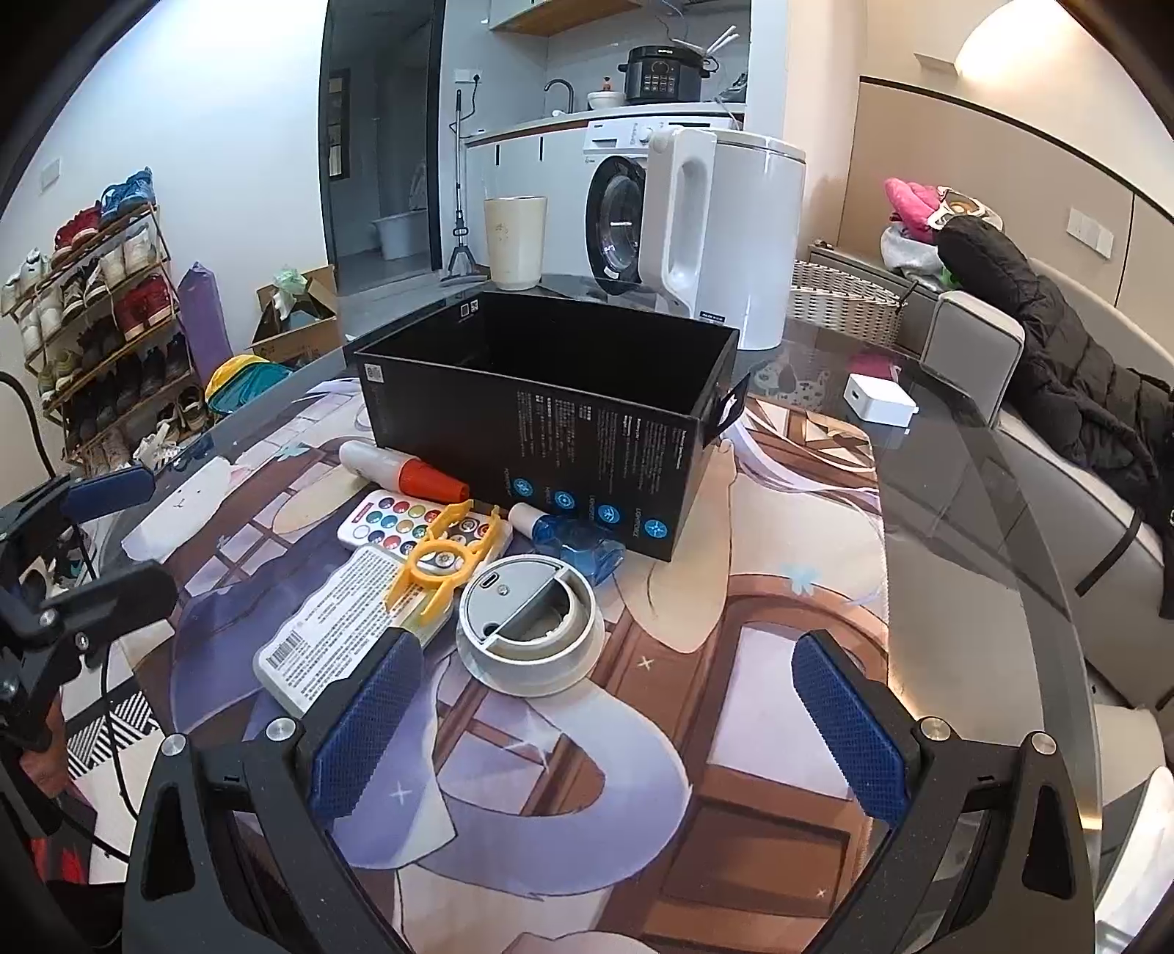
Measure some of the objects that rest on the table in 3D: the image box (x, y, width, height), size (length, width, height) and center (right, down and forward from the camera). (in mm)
white round plastic device: [456, 554, 149, 143]; [52, 49, 18]; [-20, 55, 160] mm

